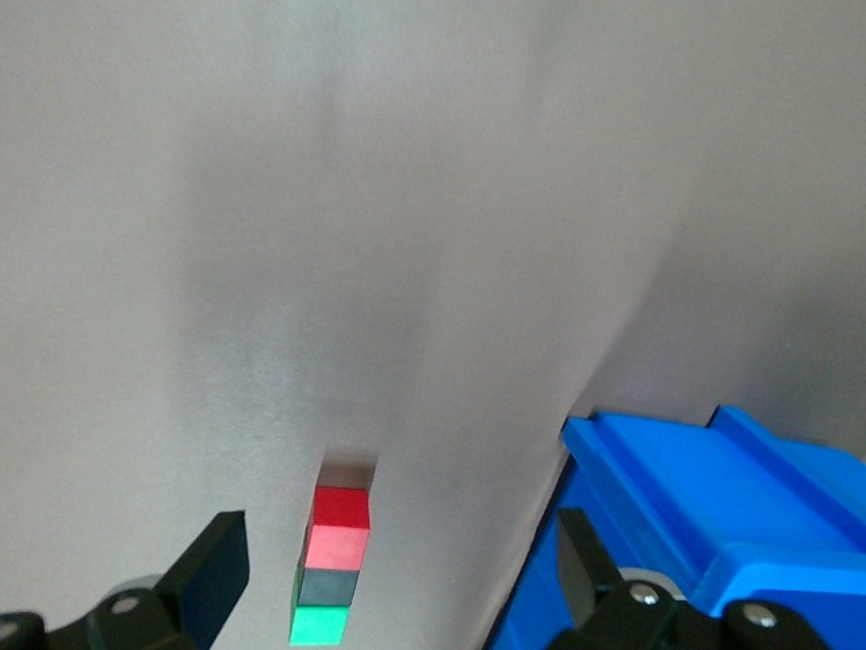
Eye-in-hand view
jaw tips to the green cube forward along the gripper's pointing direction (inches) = 6
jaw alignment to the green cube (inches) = left by 3, then down by 6
